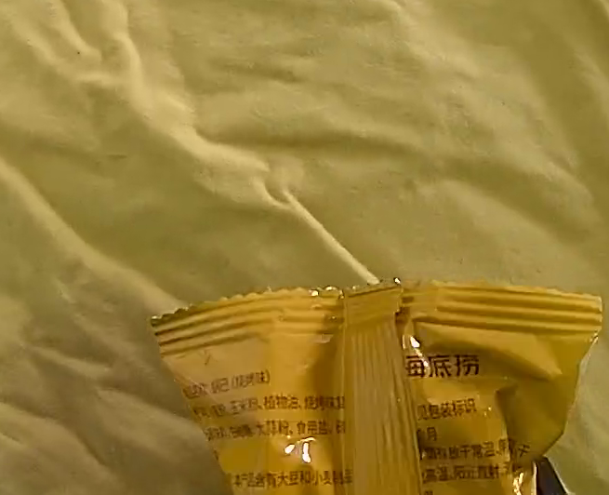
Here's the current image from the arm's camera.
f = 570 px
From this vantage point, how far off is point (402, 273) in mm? 124 millimeters
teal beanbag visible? No
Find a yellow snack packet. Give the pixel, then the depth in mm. (377, 451), 85 millimeters
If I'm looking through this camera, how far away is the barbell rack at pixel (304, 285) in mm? This photo doesn't show any barbell rack.
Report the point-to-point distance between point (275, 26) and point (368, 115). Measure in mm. 30 millimeters
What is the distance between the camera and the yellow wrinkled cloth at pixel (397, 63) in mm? 123 millimeters
